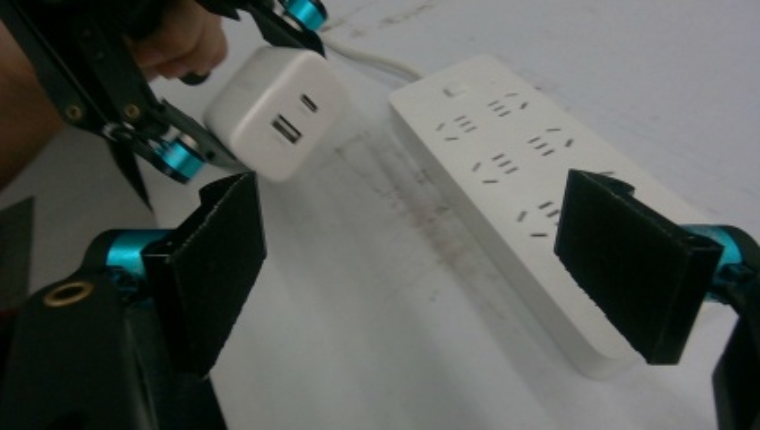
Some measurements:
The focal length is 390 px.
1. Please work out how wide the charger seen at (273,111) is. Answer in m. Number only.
0.046
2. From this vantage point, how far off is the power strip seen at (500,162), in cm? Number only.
22.5
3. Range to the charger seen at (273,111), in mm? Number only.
136
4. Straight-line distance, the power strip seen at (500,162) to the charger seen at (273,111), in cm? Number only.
13.9
